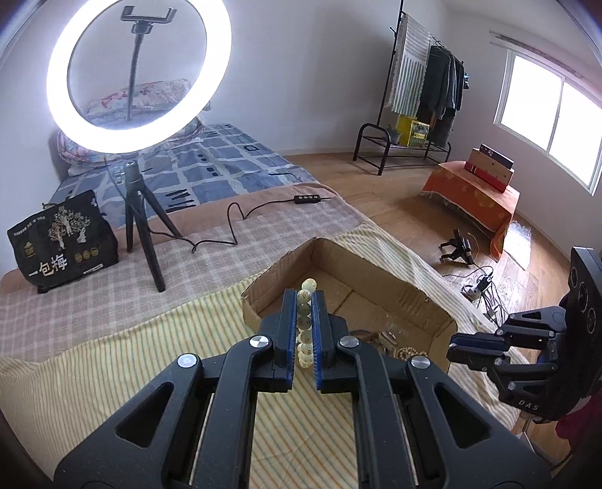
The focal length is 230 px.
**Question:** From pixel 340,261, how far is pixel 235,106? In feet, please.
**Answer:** 5 feet.

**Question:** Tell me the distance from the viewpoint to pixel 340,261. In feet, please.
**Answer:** 1 foot.

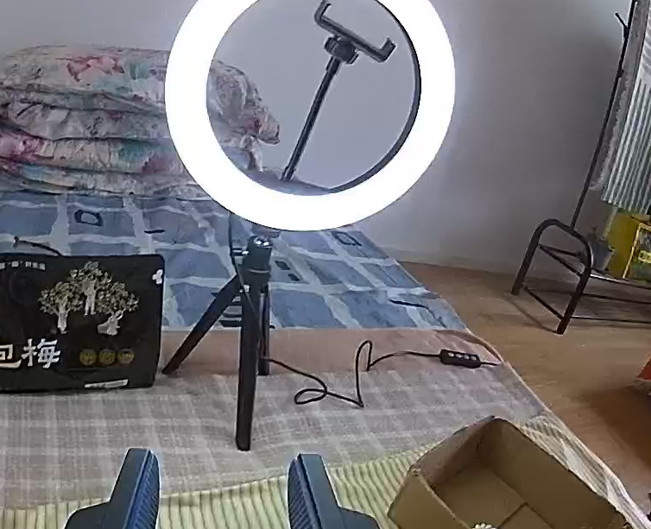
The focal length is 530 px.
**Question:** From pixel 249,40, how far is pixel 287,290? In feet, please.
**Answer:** 3 feet.

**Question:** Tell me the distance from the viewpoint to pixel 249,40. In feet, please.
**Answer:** 5 feet.

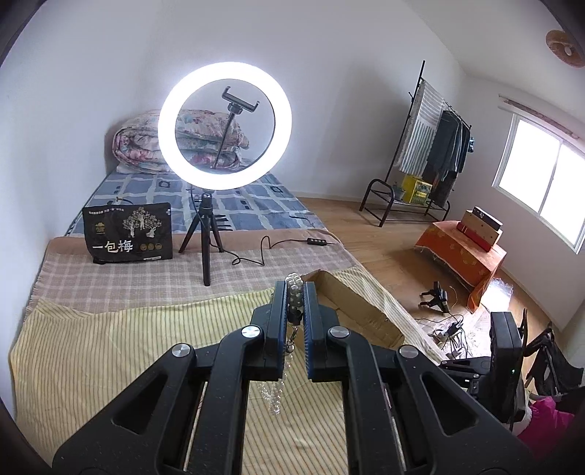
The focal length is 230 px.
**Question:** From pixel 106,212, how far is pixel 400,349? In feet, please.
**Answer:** 2 feet.

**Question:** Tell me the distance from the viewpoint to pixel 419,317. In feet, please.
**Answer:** 3 feet.

